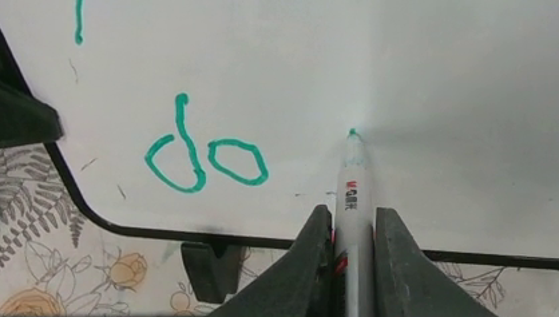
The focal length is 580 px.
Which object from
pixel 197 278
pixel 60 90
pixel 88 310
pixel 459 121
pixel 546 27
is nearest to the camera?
pixel 546 27

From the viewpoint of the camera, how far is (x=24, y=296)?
0.30 metres

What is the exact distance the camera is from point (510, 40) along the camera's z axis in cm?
16.4

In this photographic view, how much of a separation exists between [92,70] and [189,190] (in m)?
0.06

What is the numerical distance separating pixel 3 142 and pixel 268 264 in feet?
0.39

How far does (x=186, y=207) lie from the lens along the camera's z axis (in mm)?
254

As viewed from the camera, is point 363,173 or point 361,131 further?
point 361,131

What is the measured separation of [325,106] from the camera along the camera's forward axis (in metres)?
0.20

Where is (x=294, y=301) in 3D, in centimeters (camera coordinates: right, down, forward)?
(0.3, 2.1, 8.6)

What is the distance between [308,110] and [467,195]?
65 mm

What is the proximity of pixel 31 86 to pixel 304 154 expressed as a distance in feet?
0.36

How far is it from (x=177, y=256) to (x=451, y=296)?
218mm

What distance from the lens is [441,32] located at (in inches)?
6.67

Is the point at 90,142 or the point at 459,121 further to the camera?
the point at 90,142

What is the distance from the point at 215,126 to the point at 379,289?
0.13 meters

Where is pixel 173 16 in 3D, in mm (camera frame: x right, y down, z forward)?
(-34, -47, 197)

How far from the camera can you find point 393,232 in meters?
0.12

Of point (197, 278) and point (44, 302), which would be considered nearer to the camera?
point (197, 278)

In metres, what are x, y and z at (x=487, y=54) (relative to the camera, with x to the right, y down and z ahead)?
(0.063, -0.032, 0.169)

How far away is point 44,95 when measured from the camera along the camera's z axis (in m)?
0.24

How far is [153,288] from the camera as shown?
28.6 centimetres

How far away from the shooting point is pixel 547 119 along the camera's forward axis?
0.17 m

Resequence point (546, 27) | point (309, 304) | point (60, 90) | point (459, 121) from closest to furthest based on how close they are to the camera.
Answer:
point (309, 304)
point (546, 27)
point (459, 121)
point (60, 90)
